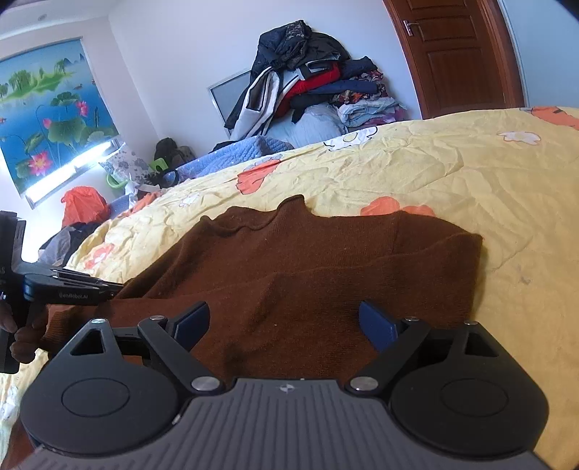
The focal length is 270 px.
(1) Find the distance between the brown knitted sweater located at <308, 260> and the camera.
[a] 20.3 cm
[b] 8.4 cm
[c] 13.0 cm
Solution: a
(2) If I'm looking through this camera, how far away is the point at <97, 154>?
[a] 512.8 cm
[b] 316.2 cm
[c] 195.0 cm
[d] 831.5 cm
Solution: c
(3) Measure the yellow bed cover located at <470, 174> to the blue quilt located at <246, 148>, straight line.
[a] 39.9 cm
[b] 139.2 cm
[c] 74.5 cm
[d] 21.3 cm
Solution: c
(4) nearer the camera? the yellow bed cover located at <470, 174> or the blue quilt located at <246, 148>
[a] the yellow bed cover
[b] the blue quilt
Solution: a
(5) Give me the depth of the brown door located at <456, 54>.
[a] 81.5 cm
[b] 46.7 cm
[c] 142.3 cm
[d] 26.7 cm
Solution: c
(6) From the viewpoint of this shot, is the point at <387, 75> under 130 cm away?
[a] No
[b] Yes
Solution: a
